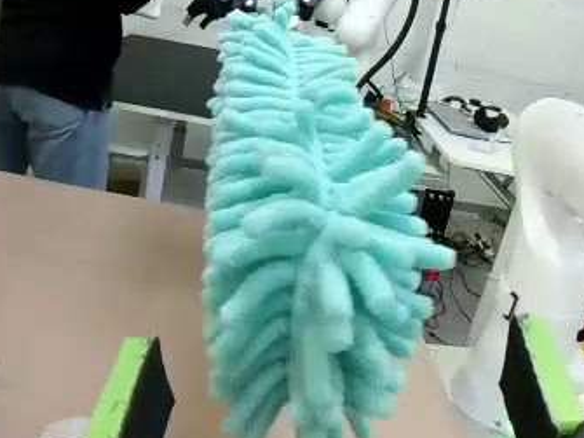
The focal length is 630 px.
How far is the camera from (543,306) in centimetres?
67.7

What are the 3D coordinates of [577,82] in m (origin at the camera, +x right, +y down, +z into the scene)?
(1.745, -0.794, 3.517)

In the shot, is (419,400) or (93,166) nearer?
(419,400)

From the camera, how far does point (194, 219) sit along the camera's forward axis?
79.5cm

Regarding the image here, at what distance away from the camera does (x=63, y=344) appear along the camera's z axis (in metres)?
0.506

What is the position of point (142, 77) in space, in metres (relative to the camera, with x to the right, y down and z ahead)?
(-0.451, -0.418, 1.825)

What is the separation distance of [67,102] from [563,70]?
3074mm

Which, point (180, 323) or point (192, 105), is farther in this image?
point (192, 105)

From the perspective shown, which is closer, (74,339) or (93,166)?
(74,339)

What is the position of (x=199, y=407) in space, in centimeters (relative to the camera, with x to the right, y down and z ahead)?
(-7.2, 14.9, 47.9)

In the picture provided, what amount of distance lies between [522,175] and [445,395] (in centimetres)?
29.3

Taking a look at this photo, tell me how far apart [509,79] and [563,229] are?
3064 mm

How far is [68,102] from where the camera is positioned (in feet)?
4.474

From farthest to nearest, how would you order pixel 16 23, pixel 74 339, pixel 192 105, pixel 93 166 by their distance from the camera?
1. pixel 192 105
2. pixel 93 166
3. pixel 16 23
4. pixel 74 339

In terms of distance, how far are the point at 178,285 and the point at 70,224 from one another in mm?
163

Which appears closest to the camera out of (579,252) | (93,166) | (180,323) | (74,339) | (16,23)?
(74,339)

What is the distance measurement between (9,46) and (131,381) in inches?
53.55

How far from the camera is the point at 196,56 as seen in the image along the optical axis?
2.235m

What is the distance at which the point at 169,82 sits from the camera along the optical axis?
72.12 inches

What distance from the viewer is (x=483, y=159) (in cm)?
177.8

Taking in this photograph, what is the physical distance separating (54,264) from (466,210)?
3274 millimetres

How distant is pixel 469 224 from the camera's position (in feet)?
11.571

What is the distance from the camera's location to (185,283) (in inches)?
25.48
